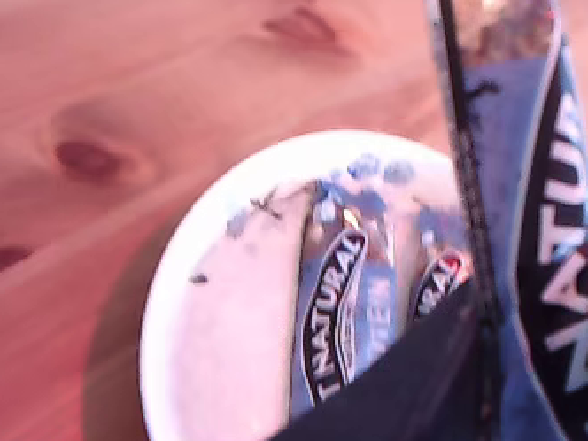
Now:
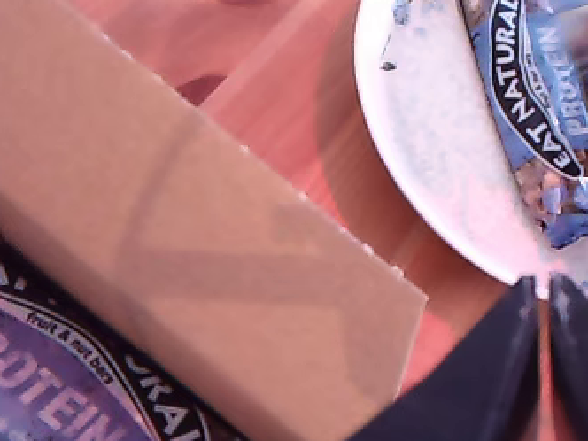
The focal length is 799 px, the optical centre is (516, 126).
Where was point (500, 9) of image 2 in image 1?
[339, 248]
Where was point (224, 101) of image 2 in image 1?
[19, 279]
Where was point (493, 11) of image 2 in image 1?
[331, 248]
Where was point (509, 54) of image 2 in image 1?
[330, 298]
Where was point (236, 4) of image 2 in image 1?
[78, 179]
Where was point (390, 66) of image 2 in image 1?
[201, 279]
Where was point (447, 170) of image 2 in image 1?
[223, 411]
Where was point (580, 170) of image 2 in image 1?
out of view
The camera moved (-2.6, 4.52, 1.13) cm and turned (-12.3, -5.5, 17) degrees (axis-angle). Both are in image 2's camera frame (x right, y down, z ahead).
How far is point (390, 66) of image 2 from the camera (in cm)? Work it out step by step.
Match in image 1: (201, 279)
Lens distortion: small
With the camera's turn undone = (201, 279) rotated by (12.3, 5.5, -17) degrees = (323, 175)
Disparity in y = 175 - 66 = 109 px
Pixels from centre = 175 - 126 = 49 px
Depth = (focal length * move down - pixels from centre * move ahead) / disparity = (799 * 4.52 - 49 * 1.13) / 109 = (3611.48 - 55.37) / 109 = 3556.11 / 109 = 32.6 cm
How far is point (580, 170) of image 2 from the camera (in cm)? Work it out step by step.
Match in image 1: out of view, so can't triangulate
Estimated depth ~ 31.6 cm
